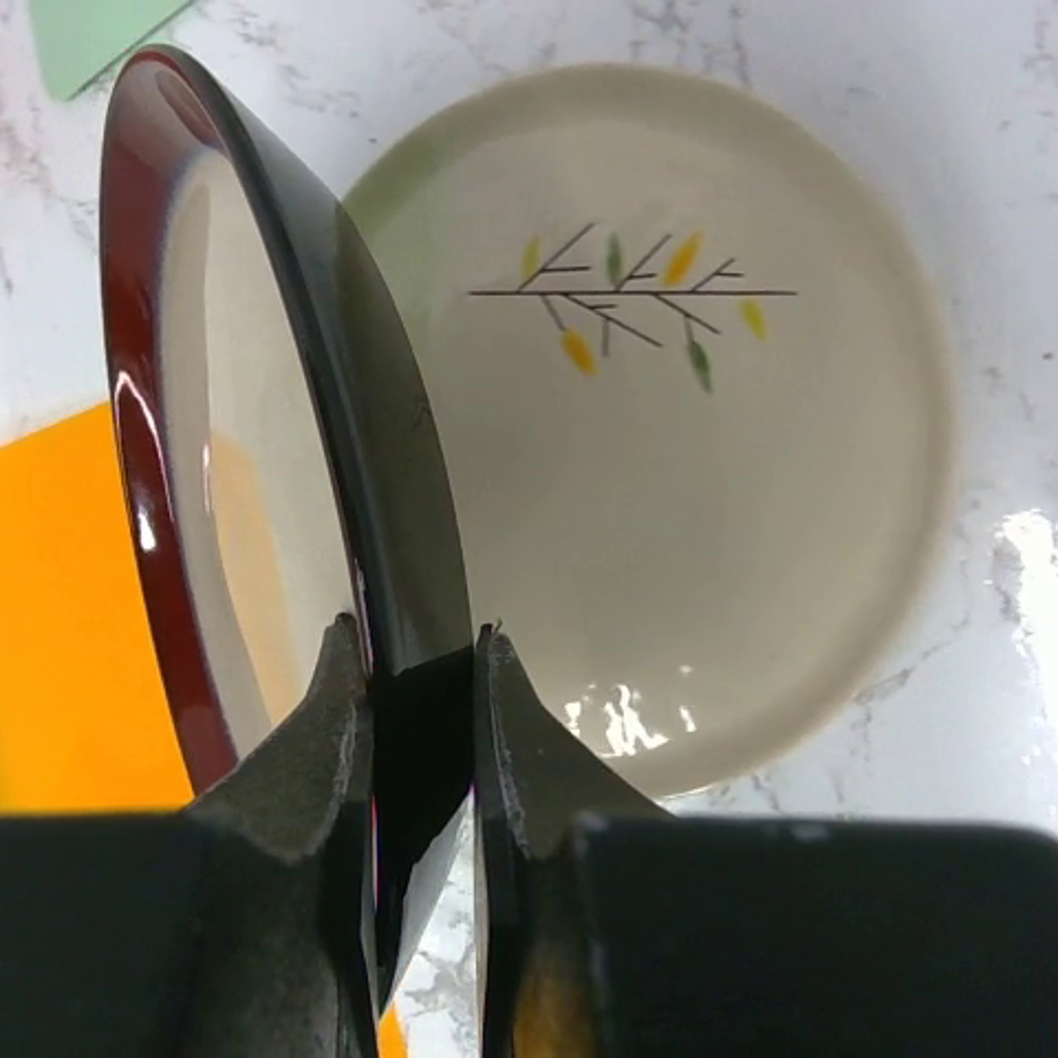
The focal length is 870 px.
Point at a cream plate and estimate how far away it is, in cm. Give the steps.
Position in the image: (675, 329)
Endpoints: (582, 67), (792, 740)
Size in pixels = √((792 − 582)² + (740 − 67)²) = 705 px
Physical size ≈ 19.9 cm
Depth = focal length × physical size / size in pixels = 870 × 19.9 / 705 = 24.6 cm
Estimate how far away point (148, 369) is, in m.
0.254
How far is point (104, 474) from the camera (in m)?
0.362
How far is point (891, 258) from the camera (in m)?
0.211
